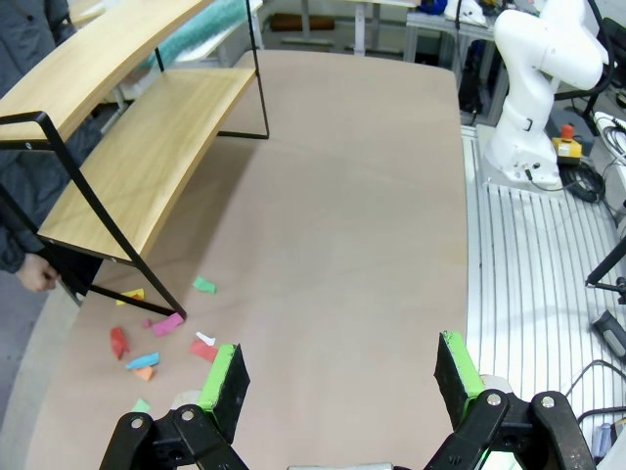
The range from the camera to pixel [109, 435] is 15.1 in.
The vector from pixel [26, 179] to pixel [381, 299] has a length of 26.3 in.
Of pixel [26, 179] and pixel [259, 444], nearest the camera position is pixel [259, 444].
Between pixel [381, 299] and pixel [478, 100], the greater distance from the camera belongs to pixel [478, 100].
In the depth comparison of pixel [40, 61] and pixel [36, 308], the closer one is pixel [40, 61].
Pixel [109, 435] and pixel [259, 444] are 8.7 in apart.
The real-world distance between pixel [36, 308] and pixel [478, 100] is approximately 113.1 in.
